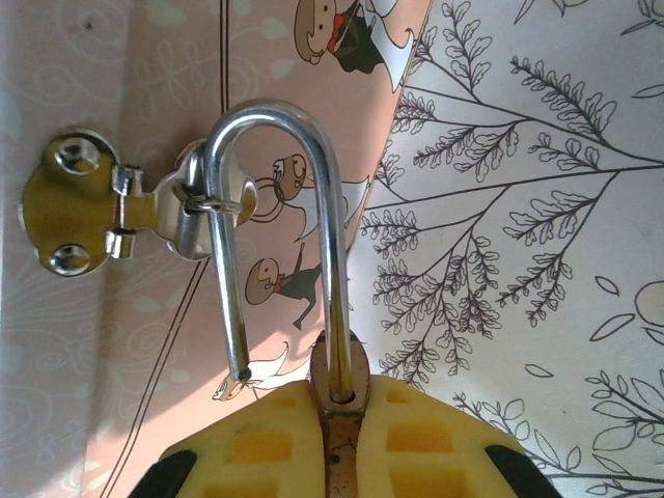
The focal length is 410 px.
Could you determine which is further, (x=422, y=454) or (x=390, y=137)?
(x=390, y=137)

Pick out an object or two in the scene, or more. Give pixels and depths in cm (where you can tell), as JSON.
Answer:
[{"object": "brass hasp", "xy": [78, 202]}, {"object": "padlock", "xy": [340, 365], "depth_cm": 7.8}]

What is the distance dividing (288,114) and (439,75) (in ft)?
0.183

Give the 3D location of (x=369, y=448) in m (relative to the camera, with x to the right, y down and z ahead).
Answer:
(0.006, 0.033, 0.066)

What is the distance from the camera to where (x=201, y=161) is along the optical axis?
67 millimetres

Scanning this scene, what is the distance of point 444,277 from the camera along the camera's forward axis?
103mm

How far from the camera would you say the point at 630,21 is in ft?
0.247

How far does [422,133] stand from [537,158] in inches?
1.16

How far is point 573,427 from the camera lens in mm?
86

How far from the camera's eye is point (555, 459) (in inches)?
3.48

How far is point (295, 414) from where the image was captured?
75 millimetres

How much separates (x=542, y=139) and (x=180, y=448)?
0.301ft

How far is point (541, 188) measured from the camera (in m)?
0.087

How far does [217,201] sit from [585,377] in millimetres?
82

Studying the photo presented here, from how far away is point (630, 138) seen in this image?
0.250ft

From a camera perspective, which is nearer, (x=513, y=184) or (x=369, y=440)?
(x=369, y=440)

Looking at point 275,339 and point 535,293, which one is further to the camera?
point 275,339

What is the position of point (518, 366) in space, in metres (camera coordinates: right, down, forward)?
(0.042, 0.027, 0.093)
